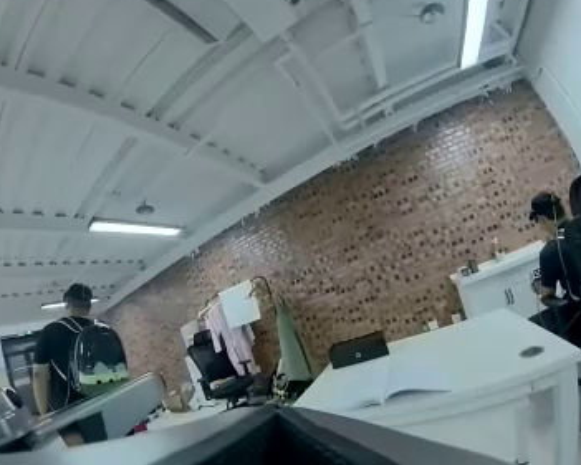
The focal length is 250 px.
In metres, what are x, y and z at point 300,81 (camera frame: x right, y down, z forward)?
(0.092, -1.323, 2.102)

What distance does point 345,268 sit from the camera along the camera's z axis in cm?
267.6

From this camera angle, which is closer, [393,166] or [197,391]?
[393,166]

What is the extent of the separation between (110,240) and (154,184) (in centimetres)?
152.3

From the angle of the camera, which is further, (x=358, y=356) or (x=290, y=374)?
(x=290, y=374)

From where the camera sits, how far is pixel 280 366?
94.45 inches

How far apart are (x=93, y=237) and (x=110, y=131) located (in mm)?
1958

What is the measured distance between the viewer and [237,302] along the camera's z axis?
2762mm

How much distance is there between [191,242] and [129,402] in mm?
3859

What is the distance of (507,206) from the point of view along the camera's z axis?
203.4 centimetres

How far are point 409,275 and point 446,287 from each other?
0.379 m

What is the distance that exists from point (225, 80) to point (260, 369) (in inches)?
126.41

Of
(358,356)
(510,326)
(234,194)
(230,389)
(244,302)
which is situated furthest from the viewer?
(234,194)

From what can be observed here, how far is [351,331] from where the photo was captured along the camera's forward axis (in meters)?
2.554

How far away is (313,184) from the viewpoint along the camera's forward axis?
2952mm

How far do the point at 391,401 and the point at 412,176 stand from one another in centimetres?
243.6

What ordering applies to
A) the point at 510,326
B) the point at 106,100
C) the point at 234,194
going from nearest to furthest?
the point at 510,326 → the point at 106,100 → the point at 234,194

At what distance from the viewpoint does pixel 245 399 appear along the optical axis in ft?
8.460

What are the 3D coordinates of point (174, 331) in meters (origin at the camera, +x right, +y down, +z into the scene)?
(-2.003, 1.652, 3.789)

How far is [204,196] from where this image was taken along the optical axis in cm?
329.2

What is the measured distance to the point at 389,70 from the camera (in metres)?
2.233

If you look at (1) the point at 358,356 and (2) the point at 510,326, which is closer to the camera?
(2) the point at 510,326

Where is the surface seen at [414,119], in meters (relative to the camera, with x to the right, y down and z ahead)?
(1.290, -1.216, 2.469)
